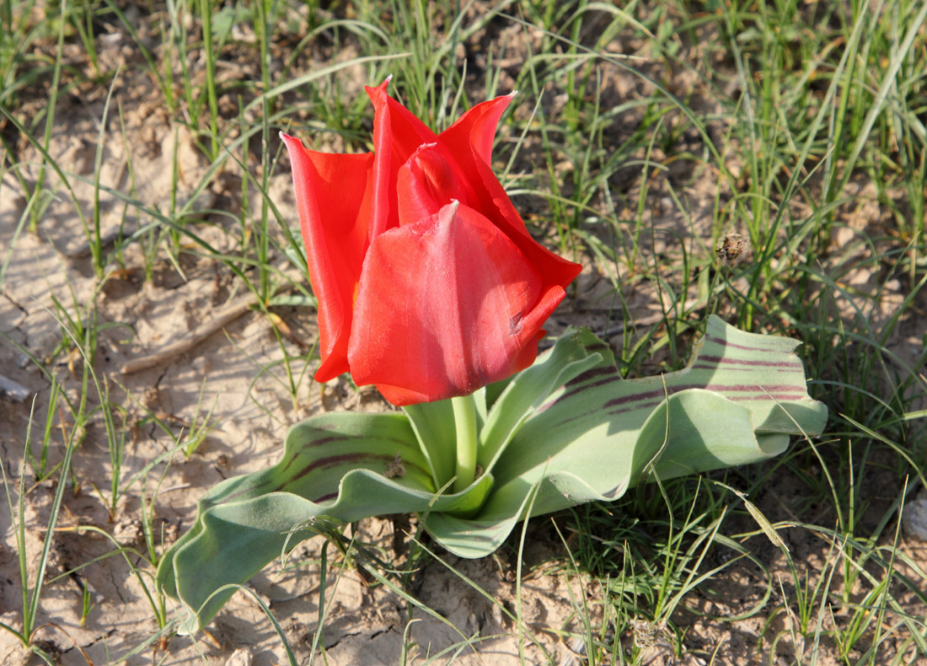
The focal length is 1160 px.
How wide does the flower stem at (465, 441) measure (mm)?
Approximately 7 mm.
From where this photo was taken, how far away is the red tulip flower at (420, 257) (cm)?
About 34.0 cm from the camera.
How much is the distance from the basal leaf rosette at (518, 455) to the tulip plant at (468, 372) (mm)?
88 mm or so.
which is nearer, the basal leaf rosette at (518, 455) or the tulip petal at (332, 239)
It looks like the tulip petal is nearer.
